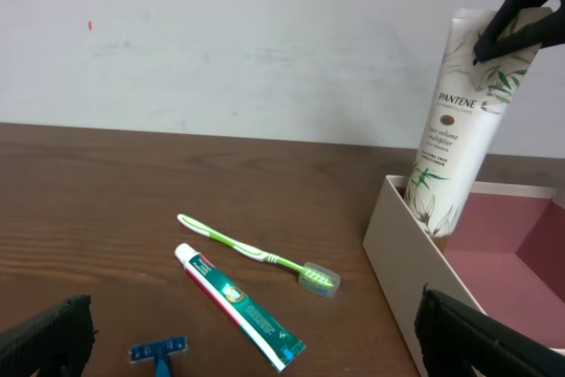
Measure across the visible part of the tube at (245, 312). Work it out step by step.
Physical size ≈ 14.6 cm
Edge pixels: (179, 245), (292, 359)
Apparent size = √((292 − 179)² + (359 − 245)²) = 161 px
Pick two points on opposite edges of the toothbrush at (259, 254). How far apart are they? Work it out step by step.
Physical size ≈ 18.9 cm
Edge pixels: (176, 217), (336, 288)
Apparent size = √((336 − 176)² + (288 − 217)²) = 175 px
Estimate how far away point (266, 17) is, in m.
0.510
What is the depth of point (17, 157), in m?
0.485
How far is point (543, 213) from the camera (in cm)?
35.7
